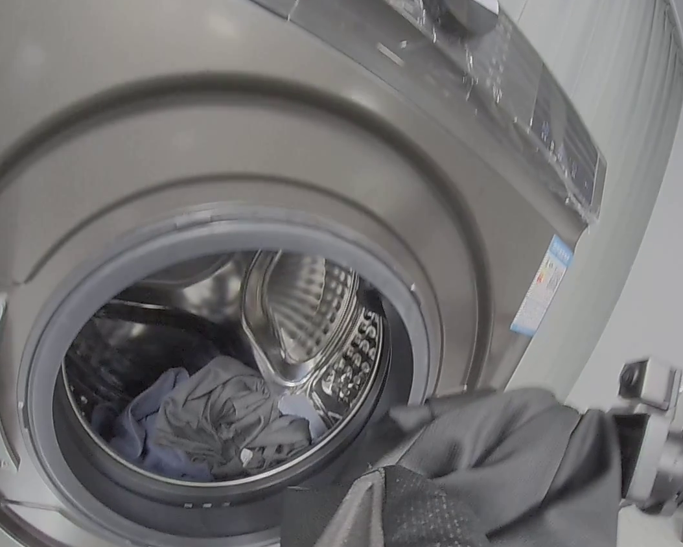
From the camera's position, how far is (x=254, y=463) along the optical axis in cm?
36.8

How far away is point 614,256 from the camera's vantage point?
1.559 m

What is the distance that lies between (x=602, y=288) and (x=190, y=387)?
2083mm

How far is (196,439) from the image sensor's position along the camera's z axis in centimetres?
36.6

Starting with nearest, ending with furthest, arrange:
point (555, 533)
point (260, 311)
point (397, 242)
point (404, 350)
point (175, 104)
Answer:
1. point (555, 533)
2. point (175, 104)
3. point (397, 242)
4. point (404, 350)
5. point (260, 311)

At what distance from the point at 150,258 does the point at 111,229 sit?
2.6 cm

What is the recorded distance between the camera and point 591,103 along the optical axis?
3.494 feet

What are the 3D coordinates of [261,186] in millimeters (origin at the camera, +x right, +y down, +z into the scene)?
(-46, -50, 190)

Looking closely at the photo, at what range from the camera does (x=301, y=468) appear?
0.356 metres

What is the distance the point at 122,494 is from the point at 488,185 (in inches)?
16.31

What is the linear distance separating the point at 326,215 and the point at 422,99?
0.317 feet

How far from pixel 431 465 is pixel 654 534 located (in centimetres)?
168.8

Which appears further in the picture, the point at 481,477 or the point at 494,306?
the point at 494,306

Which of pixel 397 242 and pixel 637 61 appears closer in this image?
pixel 397 242

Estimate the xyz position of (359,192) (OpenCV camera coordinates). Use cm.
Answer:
(1.1, -5.3, 21.8)

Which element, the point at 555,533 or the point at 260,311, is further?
the point at 260,311

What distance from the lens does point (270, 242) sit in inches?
7.66

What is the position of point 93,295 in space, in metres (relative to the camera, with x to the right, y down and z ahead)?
(-0.133, 0.009, 0.160)

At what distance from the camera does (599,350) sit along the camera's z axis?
182.5cm

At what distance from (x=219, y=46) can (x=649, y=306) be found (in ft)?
8.303

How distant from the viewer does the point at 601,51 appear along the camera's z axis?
1.012 metres

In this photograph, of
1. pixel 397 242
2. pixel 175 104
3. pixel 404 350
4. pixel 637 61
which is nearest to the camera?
pixel 175 104

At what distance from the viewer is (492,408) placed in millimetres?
177
